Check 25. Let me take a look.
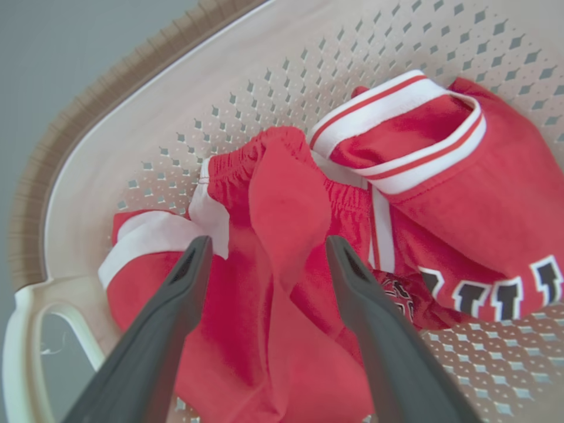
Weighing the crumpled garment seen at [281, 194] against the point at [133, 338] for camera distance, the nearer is the point at [133, 338].
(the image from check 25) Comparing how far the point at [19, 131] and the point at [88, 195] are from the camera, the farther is the point at [19, 131].
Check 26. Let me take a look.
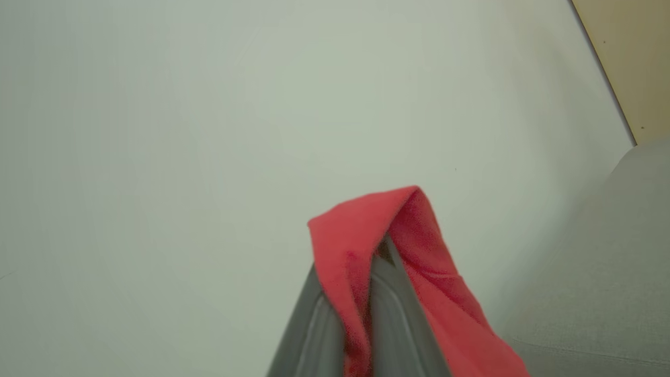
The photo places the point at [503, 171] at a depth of 39.2 inches.
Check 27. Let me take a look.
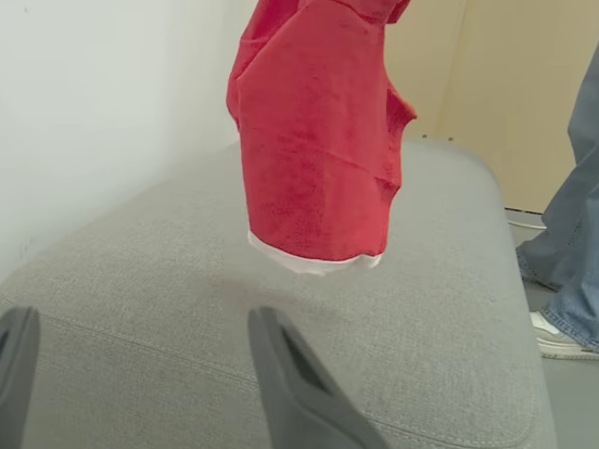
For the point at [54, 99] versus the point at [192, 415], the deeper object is the point at [54, 99].
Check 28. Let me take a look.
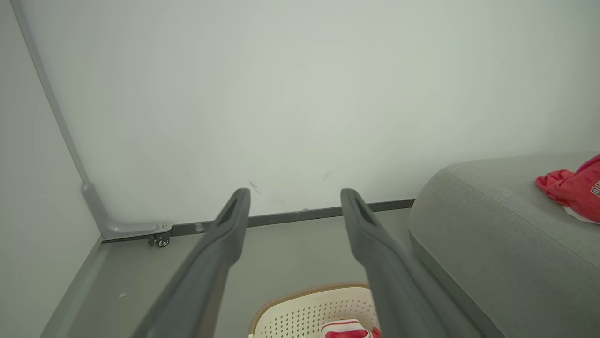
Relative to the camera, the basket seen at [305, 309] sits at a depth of 18.8 inches.
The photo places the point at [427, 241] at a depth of 25.3 inches.
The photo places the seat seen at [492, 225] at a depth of 18.5 inches.
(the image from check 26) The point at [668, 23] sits 39.2 inches from the camera.
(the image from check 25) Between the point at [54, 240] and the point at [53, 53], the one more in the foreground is the point at [54, 240].
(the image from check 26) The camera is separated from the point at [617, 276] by 21.0 inches.
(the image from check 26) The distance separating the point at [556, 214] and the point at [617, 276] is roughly 24.2 inches.
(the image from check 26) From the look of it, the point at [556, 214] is 42.5 inches from the camera.
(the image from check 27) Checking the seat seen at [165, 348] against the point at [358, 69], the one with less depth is the point at [358, 69].
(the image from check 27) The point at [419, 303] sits 21.7 inches from the camera.
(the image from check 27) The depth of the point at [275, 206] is 15.7 inches.
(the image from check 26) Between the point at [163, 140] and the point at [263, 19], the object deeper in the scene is the point at [263, 19].
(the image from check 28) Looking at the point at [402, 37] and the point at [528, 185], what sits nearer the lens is the point at [528, 185].
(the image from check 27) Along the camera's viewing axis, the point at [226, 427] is 17.2 inches out.
